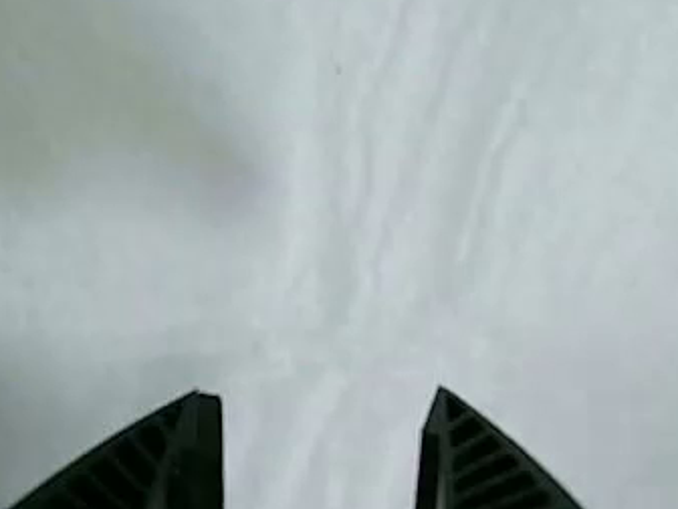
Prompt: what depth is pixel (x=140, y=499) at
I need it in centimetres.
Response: 10.7 cm

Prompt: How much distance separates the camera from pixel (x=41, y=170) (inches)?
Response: 6.0 in

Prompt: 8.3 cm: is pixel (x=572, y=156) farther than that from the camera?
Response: Yep

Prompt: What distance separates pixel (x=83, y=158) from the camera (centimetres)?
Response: 15.1 cm

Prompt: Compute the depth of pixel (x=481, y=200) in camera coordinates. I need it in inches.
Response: 6.2 in

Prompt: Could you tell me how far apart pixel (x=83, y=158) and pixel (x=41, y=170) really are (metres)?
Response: 0.008 m

